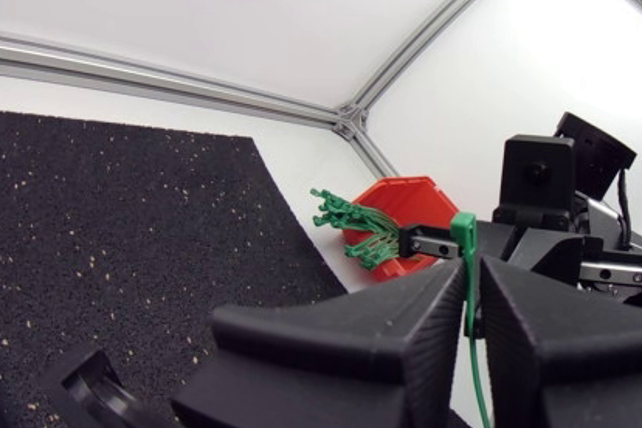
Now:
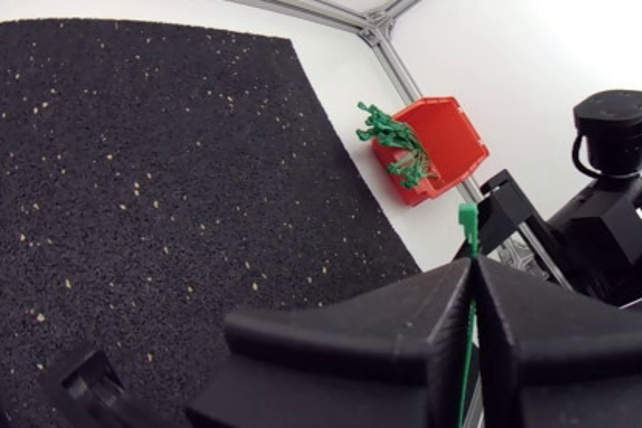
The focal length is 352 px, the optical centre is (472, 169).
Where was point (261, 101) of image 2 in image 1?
[217, 194]
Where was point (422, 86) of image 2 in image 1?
[402, 172]
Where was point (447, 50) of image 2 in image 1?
[420, 132]
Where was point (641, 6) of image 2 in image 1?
[603, 41]
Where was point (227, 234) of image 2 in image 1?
[171, 311]
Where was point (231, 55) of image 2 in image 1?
[190, 153]
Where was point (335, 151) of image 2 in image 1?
[297, 240]
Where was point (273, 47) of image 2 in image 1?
[233, 145]
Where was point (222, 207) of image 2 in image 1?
[169, 286]
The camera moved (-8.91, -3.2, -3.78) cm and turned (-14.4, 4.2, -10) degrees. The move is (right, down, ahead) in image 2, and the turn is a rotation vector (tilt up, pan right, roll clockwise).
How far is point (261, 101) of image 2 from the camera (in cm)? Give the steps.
In image 1: (217, 194)
Lens distortion: too large to triangulate
Depth: about 36.7 cm
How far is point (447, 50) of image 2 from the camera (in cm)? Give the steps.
In image 1: (420, 132)
Lens distortion: small
Without the rotation = (420, 132) rotated by (14.4, -4.2, 10) degrees = (405, 26)
Shift in x = 405 - 447 = -42 px
Pixels from centre = 405 - 472 = -67 px
Depth = (focal length * move right - pixels from centre * move ahead) / shift = (352 * (-8.91) - (-67) * (-3.78)) / (-42) = (-3136.32 - 253.26) / (-42) = -3389.58 / (-42) = 80.7 cm
